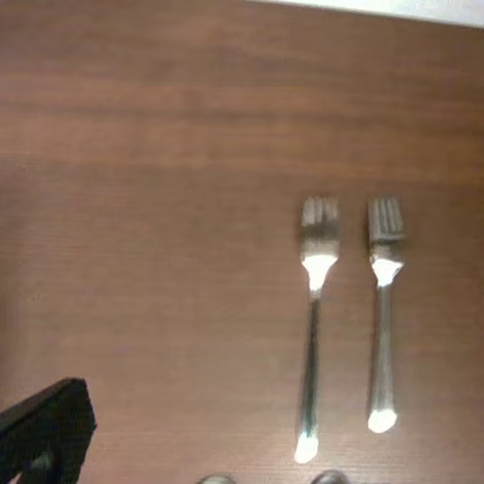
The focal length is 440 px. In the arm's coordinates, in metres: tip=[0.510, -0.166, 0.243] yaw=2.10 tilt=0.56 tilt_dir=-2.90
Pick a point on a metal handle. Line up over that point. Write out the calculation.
Metal handle: at (382, 409)
Where the gripper would land: (241, 319)
Offset right in the image ≈ 0.114 m
Offset up in the image ≈ -0.073 m
Image right, in the arm's axes = (cos(yaw), sin(yaw)) = (cos(2.10), sin(2.10)) = (-0.505, 0.863)
Image up, in the arm's axes = (-sin(yaw), cos(yaw)) = (-0.863, -0.505)
Move = offset right × image right + offset up × image up = 0.114 × (-0.505, 0.863) + (-0.073) × (-0.863, -0.505) = (0.005, 0.135) m
Target = tip + move = (0.510, -0.166) + (0.005, 0.135) = (0.515, -0.031) m
Distance to move = √(0.005² + 0.135²) = 0.135 m
Lined up before moving (within 0.02 m)? 0.135 ≥ 0.02, so no
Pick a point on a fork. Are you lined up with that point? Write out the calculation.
Fork: at (319, 207)
Where the gripper would land: (241, 319)
Offset right in the image ≈ 0.061 m
Offset up in the image ≈ 0.090 m
Image right, in the arm's axes = (cos(yaw), sin(yaw)) = (cos(2.10), sin(2.10)) = (-0.505, 0.863)
Image up, in the arm's axes = (-sin(yaw), cos(yaw)) = (-0.863, -0.505)
Move = offset right × image right + offset up × image up = 0.061 × (-0.505, 0.863) + 0.090 × (-0.863, -0.505) = (-0.108, 0.007) m
Target = tip + move = (0.510, -0.166) + (-0.108, 0.007) = (0.402, -0.159) m
Distance to move = √((-0.108)² + 0.007²) = 0.108 m
Lined up (within 0.02 m)? 0.108 ≥ 0.02, so no
